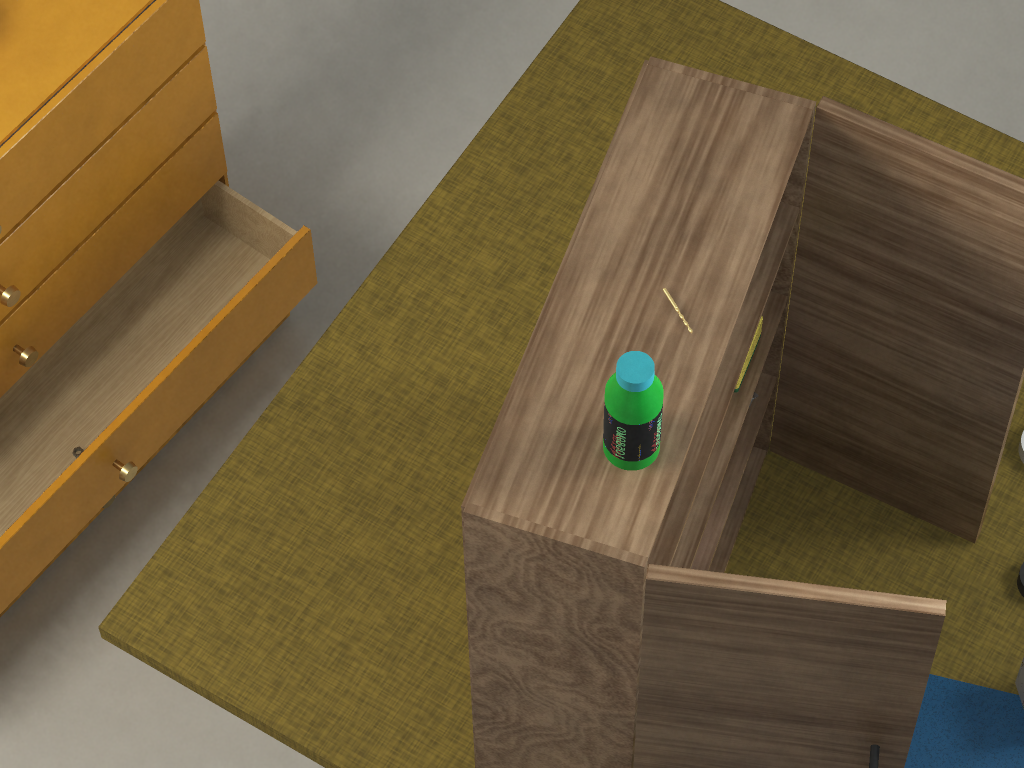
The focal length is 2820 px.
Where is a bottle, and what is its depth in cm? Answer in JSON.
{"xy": [633, 413], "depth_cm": 221.1}
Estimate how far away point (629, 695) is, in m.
2.451
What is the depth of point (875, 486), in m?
2.943
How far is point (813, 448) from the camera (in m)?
2.945
